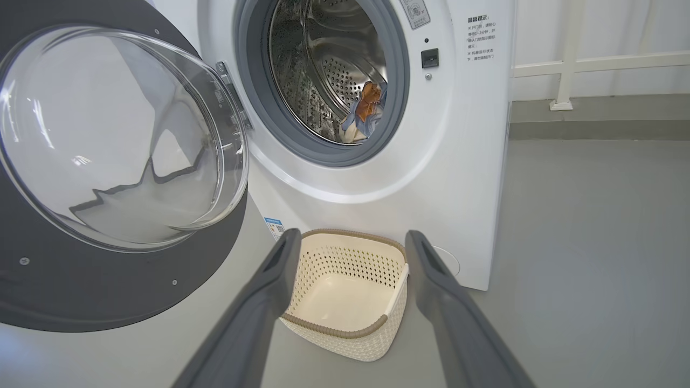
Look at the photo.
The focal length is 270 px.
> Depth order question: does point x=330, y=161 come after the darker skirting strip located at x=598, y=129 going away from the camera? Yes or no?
No.
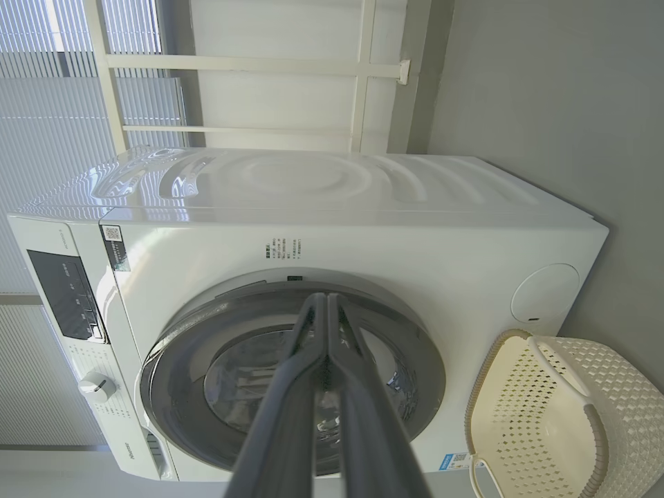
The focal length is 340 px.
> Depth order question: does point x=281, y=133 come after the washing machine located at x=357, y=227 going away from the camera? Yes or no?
Yes.
